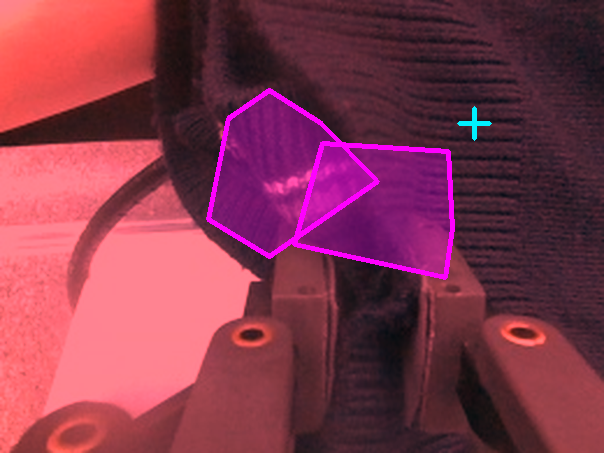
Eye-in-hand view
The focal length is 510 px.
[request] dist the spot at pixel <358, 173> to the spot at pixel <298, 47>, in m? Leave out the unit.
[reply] 0.026
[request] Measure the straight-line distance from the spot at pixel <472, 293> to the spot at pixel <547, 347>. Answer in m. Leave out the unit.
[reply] 0.012
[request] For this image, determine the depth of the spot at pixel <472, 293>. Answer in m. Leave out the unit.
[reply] 0.075
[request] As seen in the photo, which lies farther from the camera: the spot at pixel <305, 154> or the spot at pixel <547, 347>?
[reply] spot at pixel <305, 154>
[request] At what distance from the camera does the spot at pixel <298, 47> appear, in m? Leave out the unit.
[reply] 0.093
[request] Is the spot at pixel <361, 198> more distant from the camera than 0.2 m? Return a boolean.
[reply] False
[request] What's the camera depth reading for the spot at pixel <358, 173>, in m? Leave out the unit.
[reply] 0.091
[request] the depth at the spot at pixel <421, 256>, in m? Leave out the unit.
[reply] 0.086
